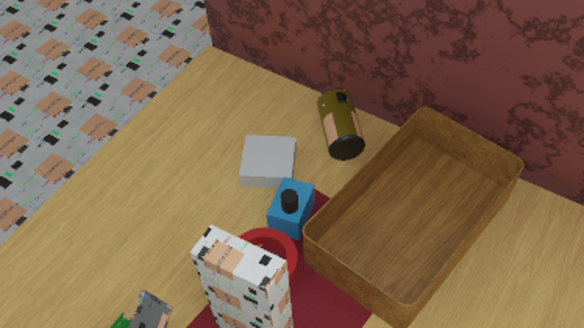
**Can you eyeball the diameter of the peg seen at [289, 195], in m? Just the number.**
0.027

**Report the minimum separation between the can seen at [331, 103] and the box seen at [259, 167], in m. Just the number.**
0.051

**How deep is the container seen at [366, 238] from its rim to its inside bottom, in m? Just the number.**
0.082

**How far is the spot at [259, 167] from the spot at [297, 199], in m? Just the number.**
0.131

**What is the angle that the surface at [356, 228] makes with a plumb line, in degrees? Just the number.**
90

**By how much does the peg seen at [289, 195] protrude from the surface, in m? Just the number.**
0.031

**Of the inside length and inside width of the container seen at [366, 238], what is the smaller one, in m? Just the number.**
0.197

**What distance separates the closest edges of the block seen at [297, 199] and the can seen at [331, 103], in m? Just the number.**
0.091

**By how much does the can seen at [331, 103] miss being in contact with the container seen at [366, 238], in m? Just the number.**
0.046

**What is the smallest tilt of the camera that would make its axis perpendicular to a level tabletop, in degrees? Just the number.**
39

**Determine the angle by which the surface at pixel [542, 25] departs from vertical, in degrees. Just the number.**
0

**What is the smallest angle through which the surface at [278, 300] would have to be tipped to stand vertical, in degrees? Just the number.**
0

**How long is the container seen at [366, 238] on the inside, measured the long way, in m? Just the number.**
0.332

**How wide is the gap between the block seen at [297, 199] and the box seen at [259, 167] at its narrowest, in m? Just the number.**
0.014

